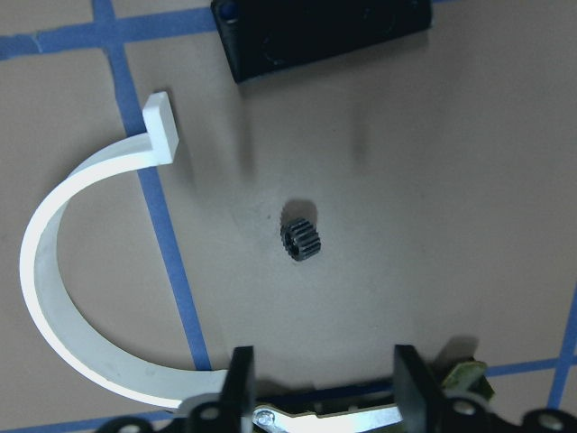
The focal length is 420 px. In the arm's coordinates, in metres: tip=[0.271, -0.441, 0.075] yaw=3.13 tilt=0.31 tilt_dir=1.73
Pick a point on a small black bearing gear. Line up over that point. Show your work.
Small black bearing gear: at (301, 241)
Where the gripper would land: (304, 258)
Gap right in the image ≈ -0.002 m
Gap up in the image ≈ 0.018 m
Image right, in the arm's axes = (cos(yaw), sin(yaw)) = (cos(3.13), sin(3.13)) = (-1.000, 0.012)
Image up, in the arm's axes = (-sin(yaw), cos(yaw)) = (-0.012, -1.000)
Move = gap right × image right + gap up × image up = -0.002 × (-1.000, 0.012) + 0.018 × (-0.012, -1.000) = (0.002, -0.018) m
Goal = tip + move = (0.271, -0.441) + (0.002, -0.018) = (0.273, -0.459) m
Length of the move = √(0.002² + (-0.018)²) = 0.018 m
Lined up already (within 0.02 m)? 0.018 < 0.02, so yes
